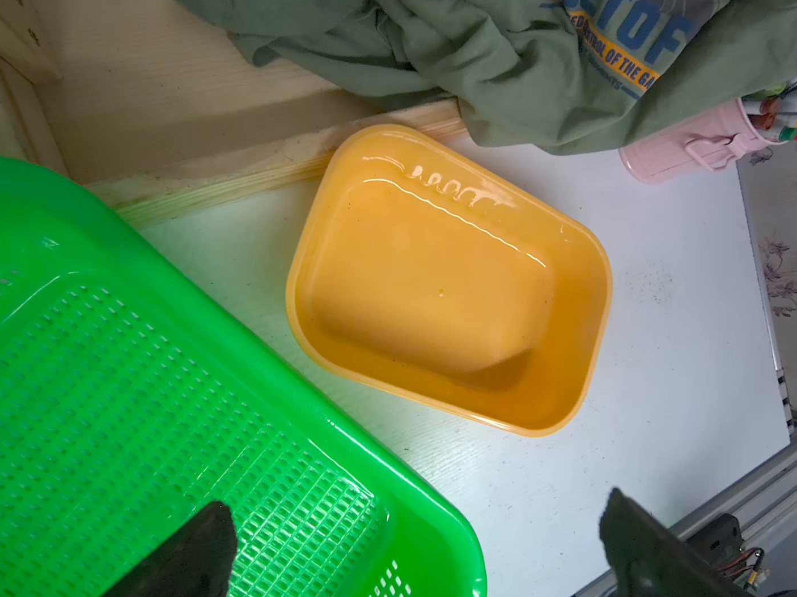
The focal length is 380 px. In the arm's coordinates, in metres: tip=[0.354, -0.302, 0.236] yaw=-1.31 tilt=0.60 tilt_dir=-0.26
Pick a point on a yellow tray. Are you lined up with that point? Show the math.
Yellow tray: at (452, 286)
Spot straight below the gripper: (350, 409)
Offset right in the image: about 0.103 m
Offset up in the image: about 0.075 m
Image right, in the arm's axes = (cos(yaw), sin(yaw)) = (cos(-1.31), sin(-1.31)) = (0.258, -0.966)
Image up, in the arm's axes = (-sin(yaw), cos(yaw)) = (0.966, 0.258)
Move = offset right * image right + offset up * image up = 0.103 * (0.258, -0.966) + 0.075 * (0.966, 0.258) = (0.099, -0.080) m
New position = tip + move = (0.354, -0.302) + (0.099, -0.080) = (0.453, -0.382) m
Distance to move = sqrt(0.099^2 + (-0.080)^2) = 0.127 m
Lined up (within 0.02 m)? 0.127 >= 0.02, so no
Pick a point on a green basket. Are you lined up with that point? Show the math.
Green basket: at (89, 404)
Spot straight below the gripper: (350, 409)
Offset right in the image: about -0.158 m
Offset up in the image: about -0.006 m
Image right, in the arm's axes = (cos(yaw), sin(yaw)) = (cos(-1.31), sin(-1.31)) = (0.258, -0.966)
Image up, in the arm's axes = (-sin(yaw), cos(yaw)) = (0.966, 0.258)
Move = offset right * image right + offset up * image up = -0.158 * (0.258, -0.966) + (-0.006) * (0.966, 0.258) = (-0.047, 0.151) m
New position = tip + move = (0.354, -0.302) + (-0.047, 0.151) = (0.307, -0.151) m
Distance to move = sqrt((-0.047)^2 + 0.151^2) = 0.158 m
Lined up (within 0.02 m)? 0.158 >= 0.02, so no
